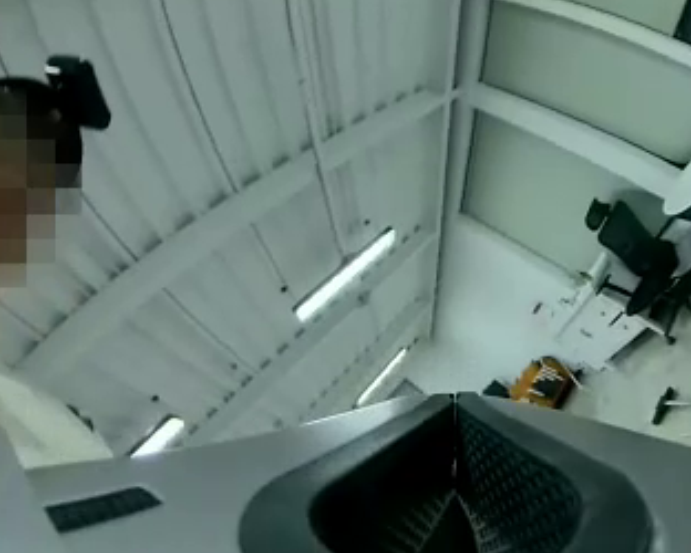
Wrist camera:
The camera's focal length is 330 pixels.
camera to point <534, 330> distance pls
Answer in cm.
Maybe 412.6 centimeters.
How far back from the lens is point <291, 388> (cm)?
I'd say 424.5 centimeters.
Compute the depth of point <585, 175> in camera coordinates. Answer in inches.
It's about 92.2 inches away.
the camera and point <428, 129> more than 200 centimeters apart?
yes
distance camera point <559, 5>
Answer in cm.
155.2 centimeters, roughly.
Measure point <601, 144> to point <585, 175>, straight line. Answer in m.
Just about 0.448 meters.
